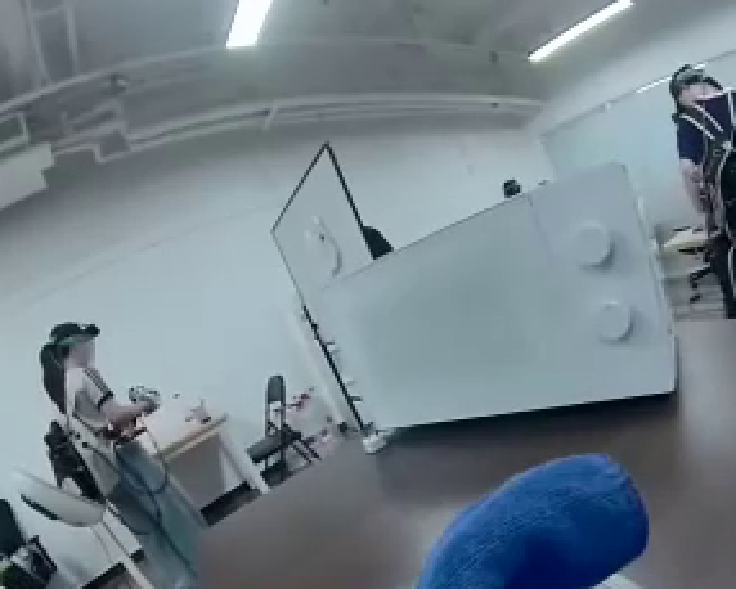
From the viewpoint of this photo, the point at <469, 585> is eight centimetres away.
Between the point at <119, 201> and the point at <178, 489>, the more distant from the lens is the point at <119, 201>.
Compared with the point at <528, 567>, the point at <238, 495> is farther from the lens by two hundred eighty-seven centimetres.
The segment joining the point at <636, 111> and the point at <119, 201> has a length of five hundred thirty-three centimetres.
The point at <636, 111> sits three hundred ninety-eight centimetres from the camera.
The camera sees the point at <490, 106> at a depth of four hundred eighty-eight centimetres.
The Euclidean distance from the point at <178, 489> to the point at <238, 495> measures one hundred thirty-three centimetres.
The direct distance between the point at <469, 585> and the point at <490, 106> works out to five hundred sixty-three centimetres.
